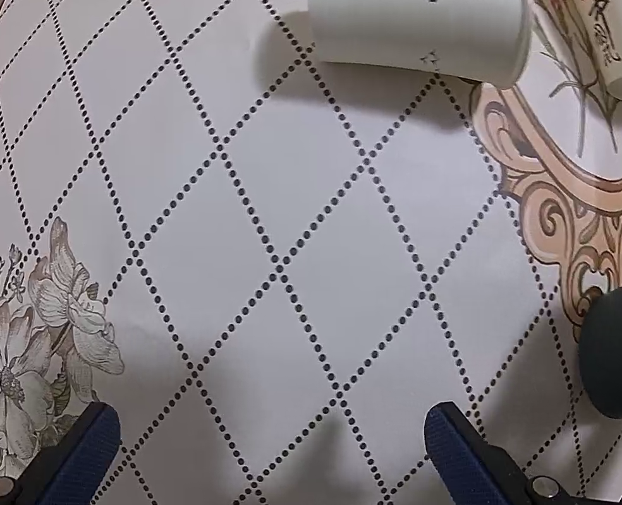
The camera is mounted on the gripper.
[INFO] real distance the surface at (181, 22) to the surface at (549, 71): 20.8 centimetres.
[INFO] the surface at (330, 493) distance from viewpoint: 16.3 centimetres.
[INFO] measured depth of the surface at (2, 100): 17.5 centimetres.
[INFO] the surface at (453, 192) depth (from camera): 17.3 centimetres.
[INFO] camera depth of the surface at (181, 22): 17.7 centimetres.
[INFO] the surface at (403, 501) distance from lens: 16.3 centimetres.
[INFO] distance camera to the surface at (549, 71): 17.8 centimetres.
